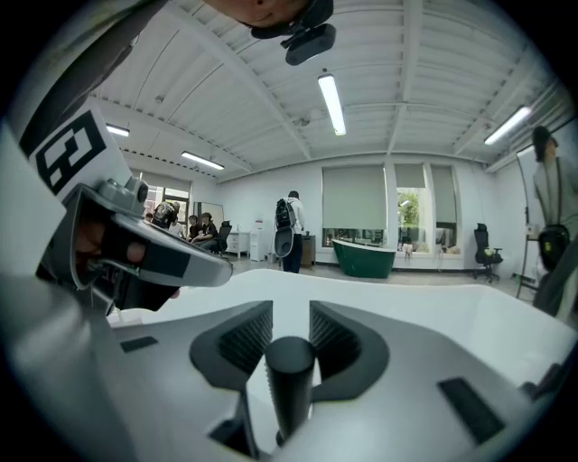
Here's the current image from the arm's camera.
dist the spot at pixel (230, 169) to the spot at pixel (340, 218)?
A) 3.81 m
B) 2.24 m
A
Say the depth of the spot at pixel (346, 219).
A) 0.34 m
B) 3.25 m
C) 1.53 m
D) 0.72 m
B
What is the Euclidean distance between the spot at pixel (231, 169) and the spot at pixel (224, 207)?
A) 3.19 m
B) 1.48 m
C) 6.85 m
B
